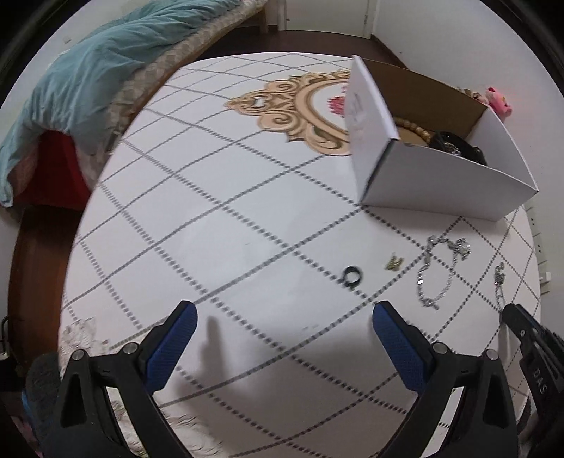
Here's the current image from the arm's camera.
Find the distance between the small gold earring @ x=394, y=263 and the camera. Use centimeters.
14.0
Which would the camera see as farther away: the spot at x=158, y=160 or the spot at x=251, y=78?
spot at x=251, y=78
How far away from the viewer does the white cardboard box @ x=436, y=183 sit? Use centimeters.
11.7
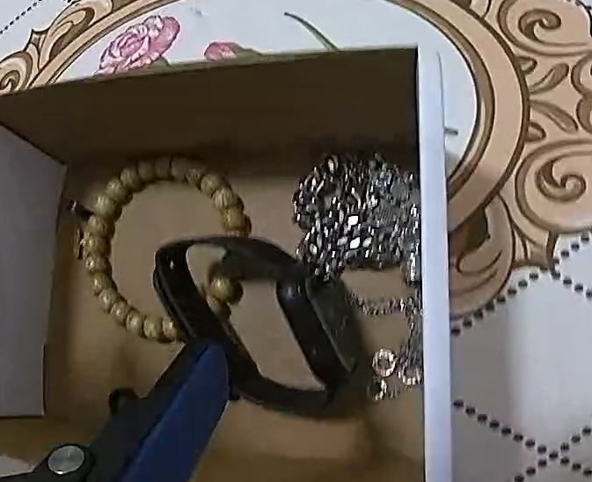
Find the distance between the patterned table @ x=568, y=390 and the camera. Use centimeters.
16.8
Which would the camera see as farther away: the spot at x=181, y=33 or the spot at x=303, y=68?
spot at x=181, y=33
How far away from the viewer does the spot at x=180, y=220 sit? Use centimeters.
22.2
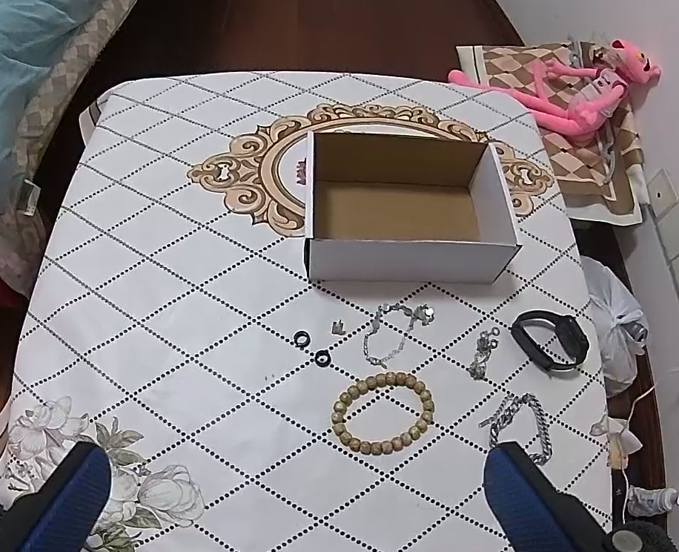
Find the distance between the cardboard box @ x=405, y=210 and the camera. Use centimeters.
45.6
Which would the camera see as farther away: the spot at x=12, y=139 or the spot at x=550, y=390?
spot at x=12, y=139
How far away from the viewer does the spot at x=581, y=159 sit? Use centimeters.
87.4
